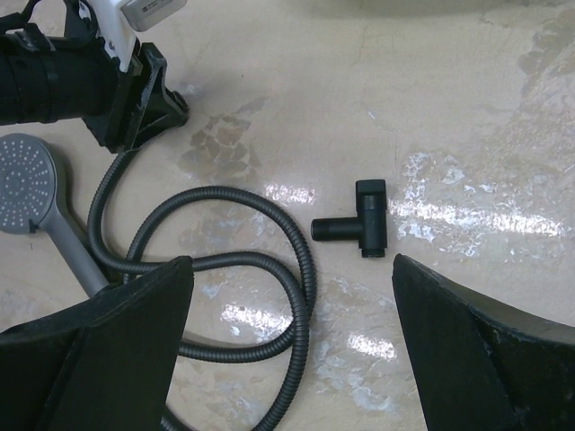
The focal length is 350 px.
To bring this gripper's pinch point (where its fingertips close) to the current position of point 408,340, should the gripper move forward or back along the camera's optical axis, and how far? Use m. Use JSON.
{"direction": "back", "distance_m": 0.023}

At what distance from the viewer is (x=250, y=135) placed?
351 millimetres

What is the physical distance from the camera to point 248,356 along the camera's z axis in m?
0.319

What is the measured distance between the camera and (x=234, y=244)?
1.134 ft

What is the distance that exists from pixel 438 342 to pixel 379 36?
0.984 feet

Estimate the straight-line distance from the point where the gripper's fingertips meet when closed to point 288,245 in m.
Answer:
0.178

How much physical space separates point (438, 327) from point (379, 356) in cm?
21.5

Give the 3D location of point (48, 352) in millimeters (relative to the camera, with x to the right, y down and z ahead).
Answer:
(-44, 23, 62)

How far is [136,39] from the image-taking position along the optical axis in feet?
0.791

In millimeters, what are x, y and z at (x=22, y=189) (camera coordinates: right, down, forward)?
(-315, -37, 404)

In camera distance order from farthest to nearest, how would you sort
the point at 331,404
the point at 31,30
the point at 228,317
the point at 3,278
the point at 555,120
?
the point at 3,278, the point at 228,317, the point at 331,404, the point at 555,120, the point at 31,30

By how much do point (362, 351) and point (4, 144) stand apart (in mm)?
464

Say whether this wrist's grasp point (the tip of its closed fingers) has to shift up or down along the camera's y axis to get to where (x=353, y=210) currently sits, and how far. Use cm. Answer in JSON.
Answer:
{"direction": "up", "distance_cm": 2.7}

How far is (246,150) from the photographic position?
1.151 ft

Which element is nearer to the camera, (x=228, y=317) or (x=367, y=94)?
(x=367, y=94)

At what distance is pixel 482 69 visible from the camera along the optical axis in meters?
0.289

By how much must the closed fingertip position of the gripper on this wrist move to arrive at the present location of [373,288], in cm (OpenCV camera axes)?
(6.8, 4.0, 15.2)

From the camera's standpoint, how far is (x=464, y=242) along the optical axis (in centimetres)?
28.2

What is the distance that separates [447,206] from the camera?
0.946 ft

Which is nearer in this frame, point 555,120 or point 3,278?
point 555,120

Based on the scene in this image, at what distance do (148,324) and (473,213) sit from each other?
260 mm

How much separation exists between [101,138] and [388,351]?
295 mm

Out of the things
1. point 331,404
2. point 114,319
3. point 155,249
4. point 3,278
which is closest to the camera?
point 114,319

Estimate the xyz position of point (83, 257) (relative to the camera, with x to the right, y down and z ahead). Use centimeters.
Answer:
(-22.5, 3.9, 37.3)

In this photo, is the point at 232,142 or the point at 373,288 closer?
the point at 373,288

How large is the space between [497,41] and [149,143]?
34.8 centimetres

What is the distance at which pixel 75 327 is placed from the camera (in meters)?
0.075
